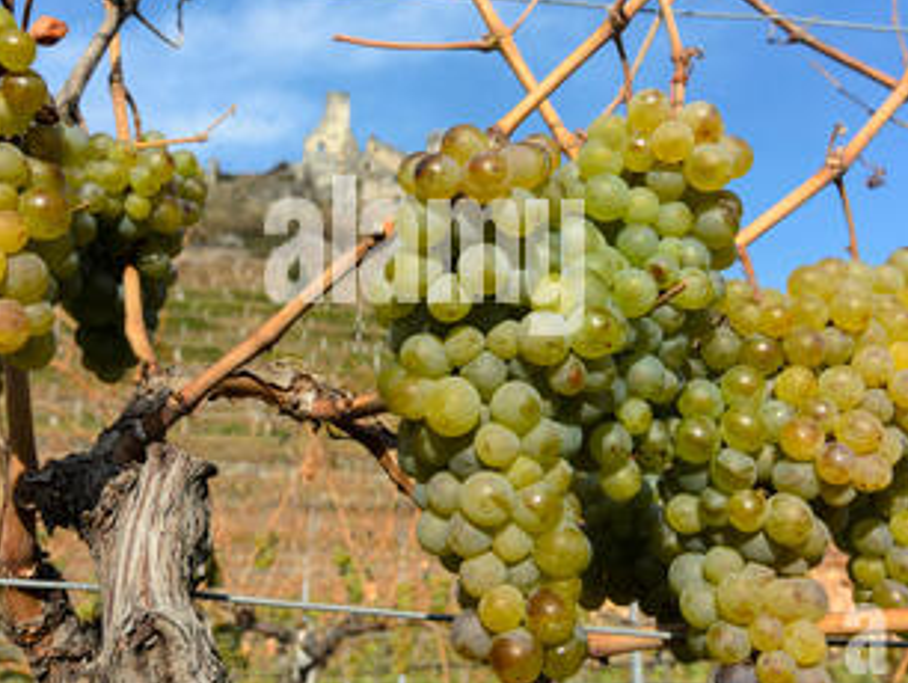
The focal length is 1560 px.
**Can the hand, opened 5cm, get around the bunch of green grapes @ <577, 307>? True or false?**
false

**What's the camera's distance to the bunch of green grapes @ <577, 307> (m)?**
It's roughly 0.389m from the lens.

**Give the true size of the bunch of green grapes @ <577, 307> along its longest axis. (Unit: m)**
About 0.150m, I think.

